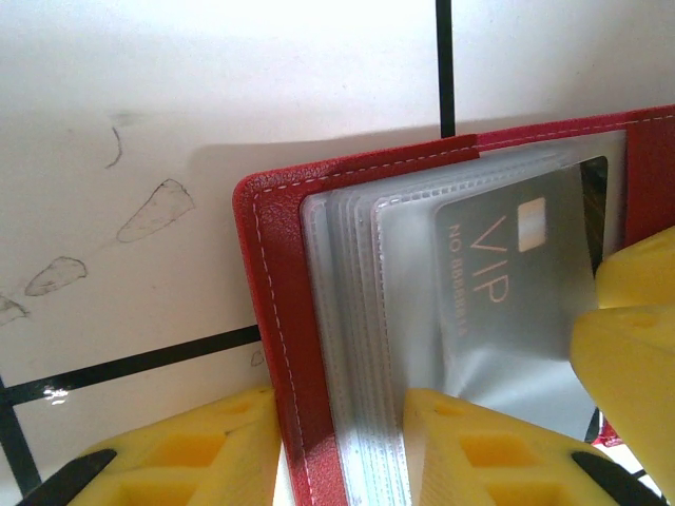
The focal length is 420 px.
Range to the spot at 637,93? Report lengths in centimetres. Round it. ~11 cm
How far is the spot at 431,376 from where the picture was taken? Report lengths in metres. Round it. ~0.09 m
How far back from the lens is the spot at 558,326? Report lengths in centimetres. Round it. ~10 cm
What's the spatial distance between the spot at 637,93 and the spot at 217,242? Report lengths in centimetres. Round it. ~12 cm
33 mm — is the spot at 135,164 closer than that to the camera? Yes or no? No
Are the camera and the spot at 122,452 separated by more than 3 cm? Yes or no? Yes
